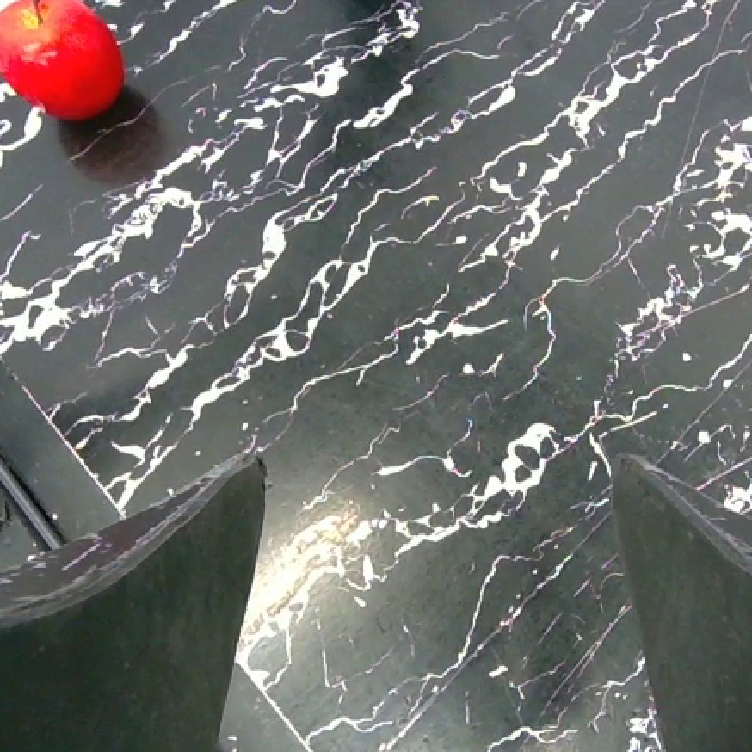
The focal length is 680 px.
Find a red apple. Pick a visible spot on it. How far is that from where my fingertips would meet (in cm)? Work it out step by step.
Where the fingertips would meet: pixel (439, 477), depth ~ 14.9 cm
Red apple: pixel (55, 54), depth ~ 43.7 cm
Ahead = object depth - fingertip depth = 43.7 - 14.9 = 28.8 cm
Right of the fingertips ~ -25.5 cm
Down from the fingertips ~ -23.9 cm
Distance = sqrt(ahead**2 + right**2 + down**2) = sqrt(28.8**2 + (-25.5)**2 + (-23.9)**2) = 45.3 cm
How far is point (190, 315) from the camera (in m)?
0.419
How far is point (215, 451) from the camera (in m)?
0.383
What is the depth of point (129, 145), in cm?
47.7
